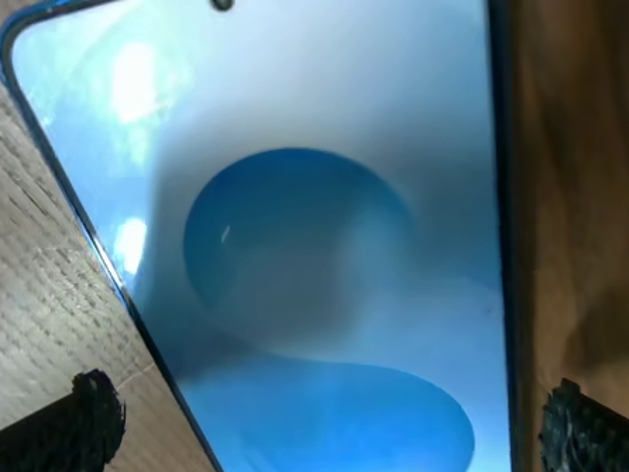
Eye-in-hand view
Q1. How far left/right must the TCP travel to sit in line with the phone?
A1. 9mm to the left, more or less.

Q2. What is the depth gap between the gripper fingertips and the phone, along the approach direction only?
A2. Around 9mm forward.

